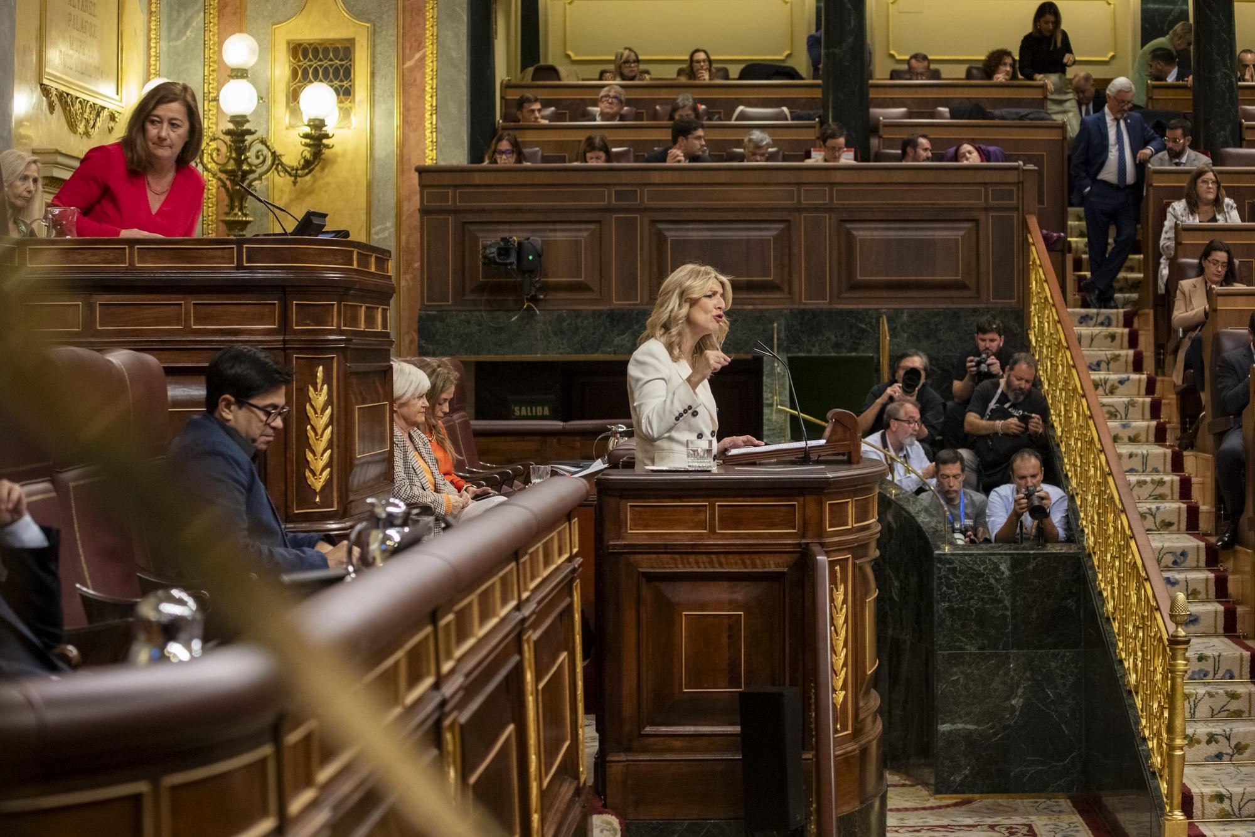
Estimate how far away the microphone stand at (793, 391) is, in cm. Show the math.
Edges: (758, 341), (812, 460)
Physical span ~ 40.3 cm
Apparent span = sqrt((812 - 758)**2 + (460 - 341)**2) = 131 px
Focal length ~ 1390 px
Depth = focal length * physical span / apparent span = 1390 * 40.3 / 131 = 427.6 cm
